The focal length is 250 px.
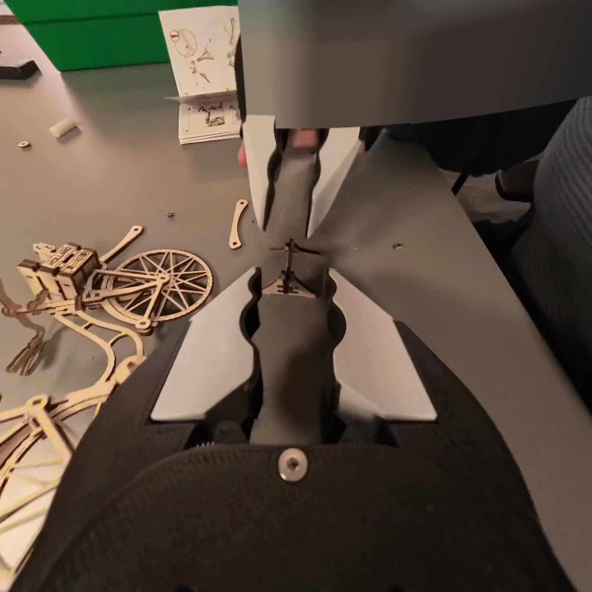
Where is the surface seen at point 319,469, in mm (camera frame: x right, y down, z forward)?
(5, 35, 50)

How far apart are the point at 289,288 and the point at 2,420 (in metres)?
0.16

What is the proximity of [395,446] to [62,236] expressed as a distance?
28.0 centimetres

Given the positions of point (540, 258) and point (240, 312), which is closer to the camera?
point (240, 312)

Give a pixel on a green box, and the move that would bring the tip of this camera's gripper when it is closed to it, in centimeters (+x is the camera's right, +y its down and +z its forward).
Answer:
(96,34), offset (-26.7, -33.4, 18.0)

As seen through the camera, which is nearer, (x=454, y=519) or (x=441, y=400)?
(x=454, y=519)

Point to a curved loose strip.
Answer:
(234, 234)

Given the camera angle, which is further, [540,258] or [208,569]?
[540,258]

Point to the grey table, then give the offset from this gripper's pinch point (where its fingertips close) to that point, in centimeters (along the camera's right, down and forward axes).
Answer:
(400, 198), offset (9.6, -7.5, 7.7)

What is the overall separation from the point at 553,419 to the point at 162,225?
0.30 m

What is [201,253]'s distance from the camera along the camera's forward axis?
200 millimetres

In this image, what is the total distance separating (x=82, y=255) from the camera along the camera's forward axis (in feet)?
0.50

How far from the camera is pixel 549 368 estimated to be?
6.06 inches

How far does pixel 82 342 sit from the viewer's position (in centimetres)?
16.3

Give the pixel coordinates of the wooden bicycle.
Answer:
(128, 288)

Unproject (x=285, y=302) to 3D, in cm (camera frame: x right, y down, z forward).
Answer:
(-0.8, 0.5, 17.8)

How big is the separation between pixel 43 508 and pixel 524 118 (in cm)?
42.8

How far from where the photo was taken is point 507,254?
299 mm

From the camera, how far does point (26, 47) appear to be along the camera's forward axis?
40.4cm

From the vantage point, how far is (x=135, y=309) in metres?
0.16

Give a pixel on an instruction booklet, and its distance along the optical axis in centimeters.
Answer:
(204, 80), 30.4 centimeters

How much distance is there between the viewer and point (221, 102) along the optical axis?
300 mm
